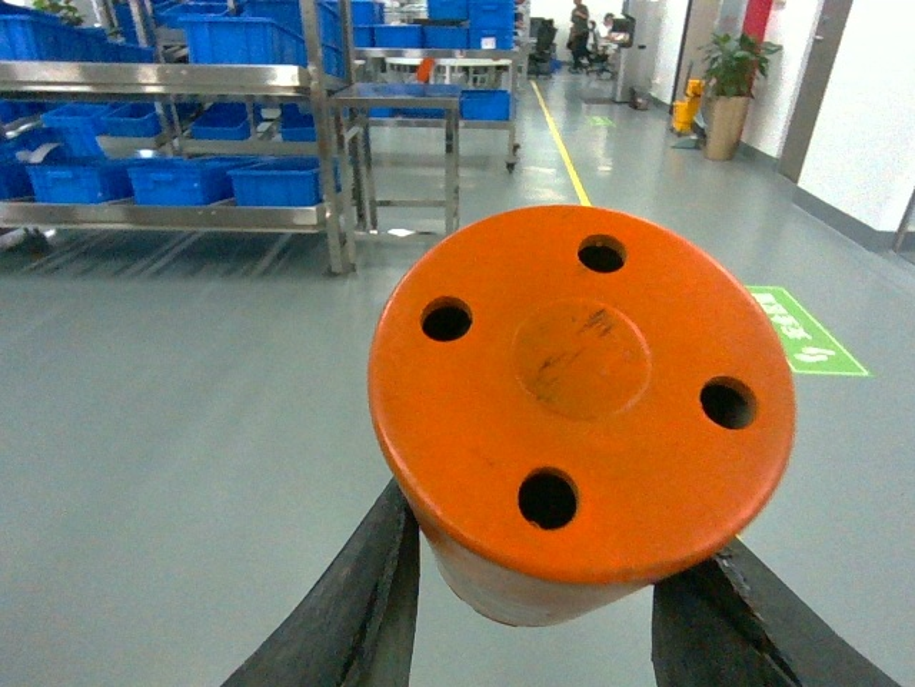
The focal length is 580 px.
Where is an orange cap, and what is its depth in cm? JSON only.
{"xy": [579, 408], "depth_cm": 6.2}
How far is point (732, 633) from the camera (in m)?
0.07
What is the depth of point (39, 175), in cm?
237.5
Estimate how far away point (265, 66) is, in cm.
205.9
